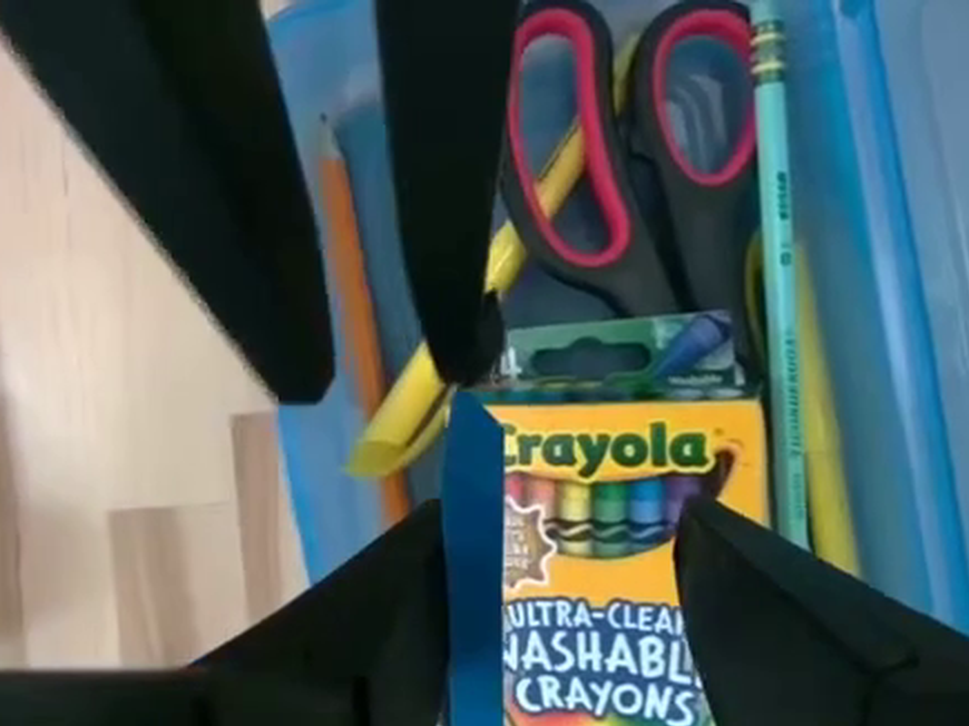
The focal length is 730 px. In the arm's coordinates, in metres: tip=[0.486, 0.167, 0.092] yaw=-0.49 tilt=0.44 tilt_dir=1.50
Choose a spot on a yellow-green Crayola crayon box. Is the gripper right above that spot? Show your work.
Yellow-green Crayola crayon box: at (609, 602)
Where the gripper would land: (591, 495)
Error right in the picture ≈ 0.004 m
Error up in the picture ≈ -0.024 m
Picture right, in the arm's axes = (cos(yaw), sin(yaw)) = (cos(-0.49), sin(-0.49)) = (0.882, -0.471)
Picture up, in the arm's axes = (-sin(yaw), cos(yaw)) = (0.471, 0.882)
Move = error right · picture right + error up · picture up = 0.004 · (0.882, -0.471) + (-0.024) · (0.471, 0.882) = (-0.008, -0.023) m
New position = tip + move = (0.486, 0.167) + (-0.008, -0.023) = (0.478, 0.144) m
Length of the move = √((-0.008)² + (-0.023)²) = 0.024 m
Lined up (within 0.02 m)? 0.024 ≥ 0.02, so no
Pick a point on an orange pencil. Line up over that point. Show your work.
Orange pencil: at (355, 290)
Where the gripper would land: (591, 495)
Error right in the picture ≈ -0.067 m
Error up in the picture ≈ 0.053 m
Picture right, in the arm's axes = (cos(yaw), sin(yaw)) = (cos(-0.49), sin(-0.49)) = (0.882, -0.471)
Picture up, in the arm's axes = (-sin(yaw), cos(yaw)) = (0.471, 0.882)
Move = error right · picture right + error up · picture up = -0.067 · (0.882, -0.471) + 0.053 · (0.471, 0.882) = (-0.034, 0.078) m
New position = tip + move = (0.486, 0.167) + (-0.034, 0.078) = (0.452, 0.245) m
Length of the move = √((-0.034)² + 0.078²) = 0.085 m
Lined up to begin with (within 0.02 m)? 0.085 ≥ 0.02, so no
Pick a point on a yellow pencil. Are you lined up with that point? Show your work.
Yellow pencil: at (408, 415)
Where the gripper would land: (591, 495)
Error right in the picture ≈ -0.049 m
Error up in the picture ≈ 0.018 m
Picture right, in the arm's axes = (cos(yaw), sin(yaw)) = (cos(-0.49), sin(-0.49)) = (0.882, -0.471)
Picture up, in the arm's axes = (-sin(yaw), cos(yaw)) = (0.471, 0.882)
Move = error right · picture right + error up · picture up = -0.049 · (0.882, -0.471) + 0.018 · (0.471, 0.882) = (-0.035, 0.039) m
New position = tip + move = (0.486, 0.167) + (-0.035, 0.039) = (0.451, 0.206) m
Length of the move = √((-0.035)² + 0.039²) = 0.052 m
Lined up (within 0.02 m)? 0.052 ≥ 0.02, so no
